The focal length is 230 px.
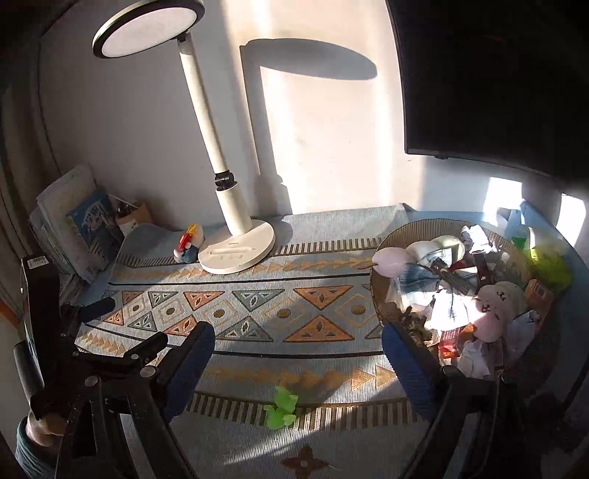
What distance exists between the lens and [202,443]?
0.18m

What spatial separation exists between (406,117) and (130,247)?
635 millimetres

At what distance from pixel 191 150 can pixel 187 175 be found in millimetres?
64

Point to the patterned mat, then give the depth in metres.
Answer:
[258, 295], 0.341 metres

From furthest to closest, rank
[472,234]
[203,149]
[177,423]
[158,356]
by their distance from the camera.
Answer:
[203,149]
[158,356]
[472,234]
[177,423]

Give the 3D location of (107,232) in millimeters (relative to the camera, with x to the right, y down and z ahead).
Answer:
(-572, -90, 507)

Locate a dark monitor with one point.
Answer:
[497,74]

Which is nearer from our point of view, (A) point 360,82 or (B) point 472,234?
(B) point 472,234

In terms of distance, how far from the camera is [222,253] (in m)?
0.41

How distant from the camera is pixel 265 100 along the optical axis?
34.0 cm

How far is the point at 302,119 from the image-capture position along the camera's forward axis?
36.2cm

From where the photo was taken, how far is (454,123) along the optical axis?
22.8cm

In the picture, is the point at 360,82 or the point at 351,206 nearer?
the point at 360,82

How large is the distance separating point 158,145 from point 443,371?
597 millimetres

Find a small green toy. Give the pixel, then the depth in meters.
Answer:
(282, 407), 0.195 meters

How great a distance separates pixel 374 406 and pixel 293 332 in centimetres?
13.7

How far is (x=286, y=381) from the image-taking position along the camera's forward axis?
231mm

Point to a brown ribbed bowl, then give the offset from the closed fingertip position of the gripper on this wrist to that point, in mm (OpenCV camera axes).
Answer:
[379, 295], offset (86, -1, 98)

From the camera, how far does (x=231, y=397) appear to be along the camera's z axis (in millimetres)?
221

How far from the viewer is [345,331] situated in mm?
268

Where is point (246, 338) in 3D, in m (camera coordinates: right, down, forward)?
(-0.066, 0.100, 0.283)

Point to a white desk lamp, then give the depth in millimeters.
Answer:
(236,254), 401 millimeters
